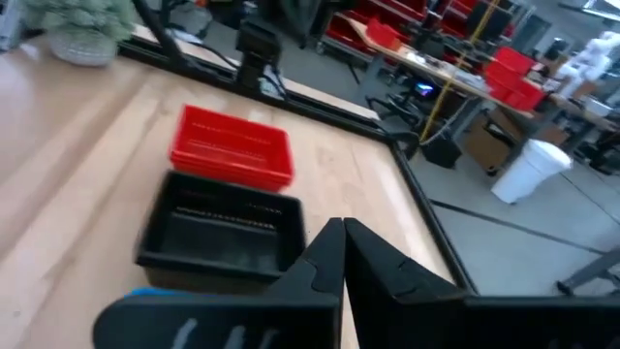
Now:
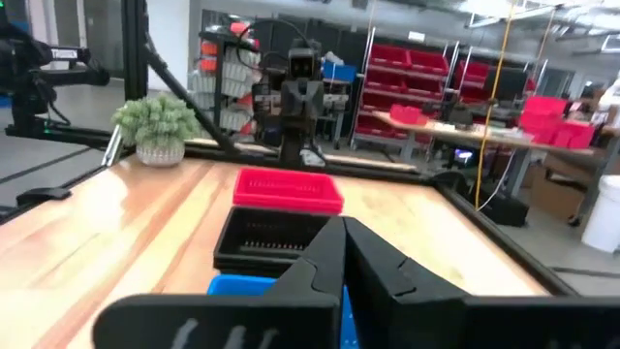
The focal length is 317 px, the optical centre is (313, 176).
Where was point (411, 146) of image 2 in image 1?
[378, 66]
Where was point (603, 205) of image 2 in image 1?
[519, 164]
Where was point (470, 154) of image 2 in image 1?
[430, 88]
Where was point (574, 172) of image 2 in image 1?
[510, 128]
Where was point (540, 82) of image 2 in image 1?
[518, 29]
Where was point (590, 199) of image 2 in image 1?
[512, 156]
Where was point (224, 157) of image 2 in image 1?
[166, 65]
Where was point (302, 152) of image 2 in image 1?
[261, 79]
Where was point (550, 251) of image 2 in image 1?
[465, 194]
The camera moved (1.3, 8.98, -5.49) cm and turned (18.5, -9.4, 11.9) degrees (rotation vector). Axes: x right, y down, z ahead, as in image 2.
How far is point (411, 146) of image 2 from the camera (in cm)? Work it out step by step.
Same point in image 1: (378, 66)
Lens distortion: small
With the camera's turn undone = (378, 66) rotated by (-18.5, 9.4, -11.9) degrees = (415, 154)
Parallax in y = 154 - 146 = 8 px, too small to triangulate
Depth by eye ≈ 287.1 cm
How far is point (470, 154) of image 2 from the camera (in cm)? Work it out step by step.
Same point in image 1: (430, 88)
Lens distortion: small
With the camera's turn undone = (430, 88) rotated by (-18.5, 9.4, -11.9) degrees = (475, 162)
Parallax in y = 162 - 154 = 8 px, too small to triangulate
Depth by eye ≈ 355.9 cm
